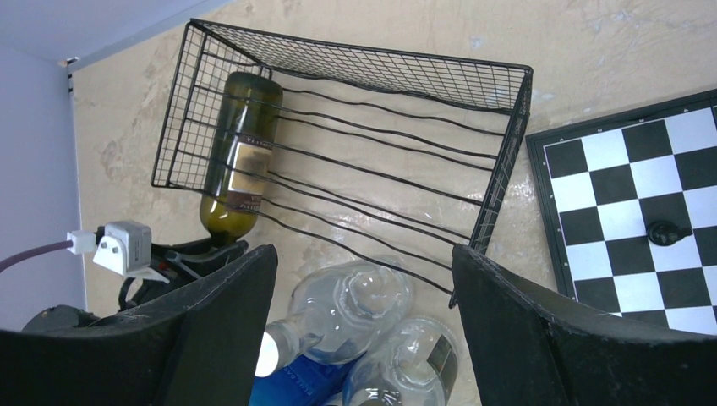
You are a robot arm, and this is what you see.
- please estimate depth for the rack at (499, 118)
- 42.4 centimetres.
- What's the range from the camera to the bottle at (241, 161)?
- 45.4 centimetres.
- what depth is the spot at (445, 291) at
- 44.2 centimetres.
